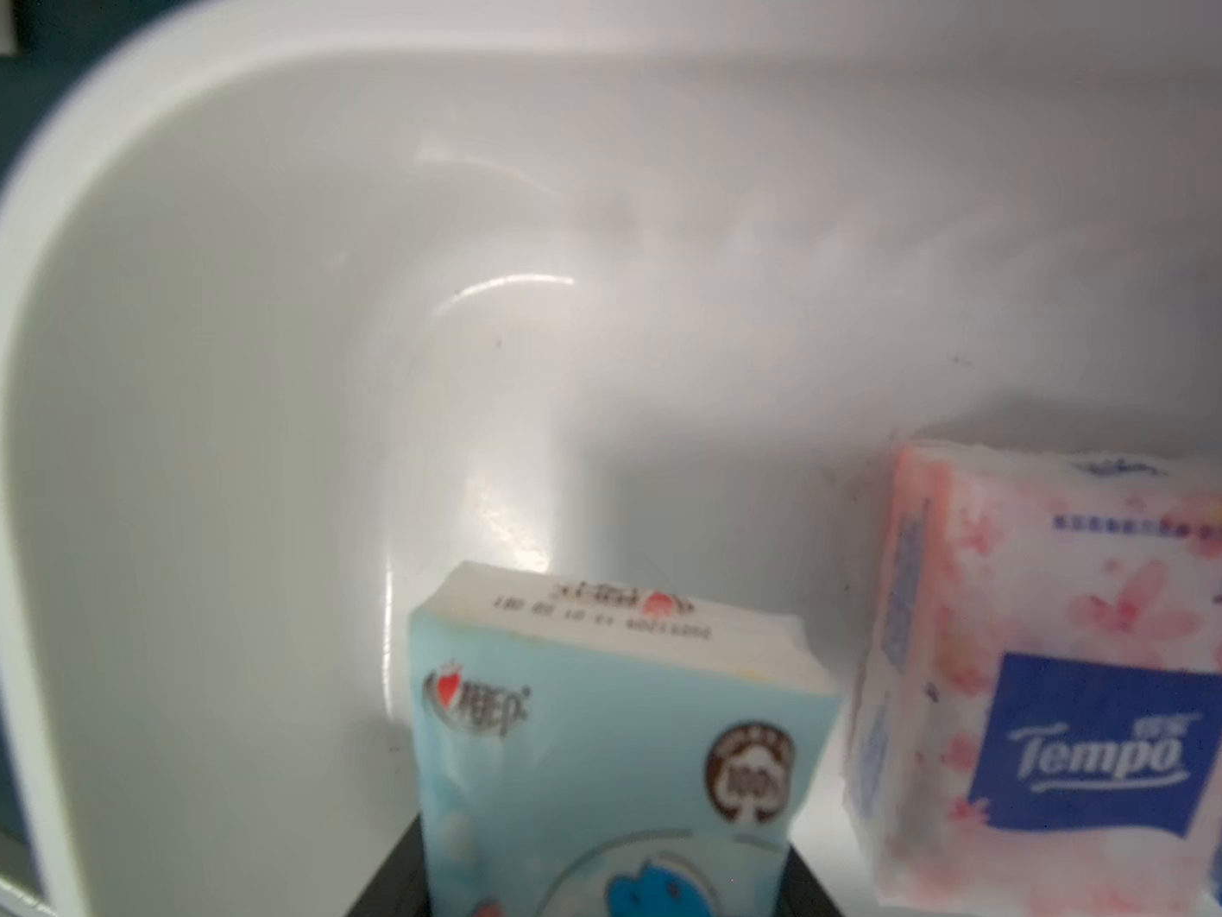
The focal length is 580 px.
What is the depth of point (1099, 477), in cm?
8.6
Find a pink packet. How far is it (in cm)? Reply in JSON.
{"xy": [1076, 698], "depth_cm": 9.0}
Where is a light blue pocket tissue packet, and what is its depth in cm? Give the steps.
Location: (595, 743)
Endpoints: (419, 800), (803, 800)
Size in pixels = 803 - 419 = 384 px
Real size ≈ 4.3 cm
Distance = focal length · real size / size in pixels = 580 · 4.3 / 384 = 6.5 cm
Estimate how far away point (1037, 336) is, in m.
0.101
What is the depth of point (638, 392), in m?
0.112
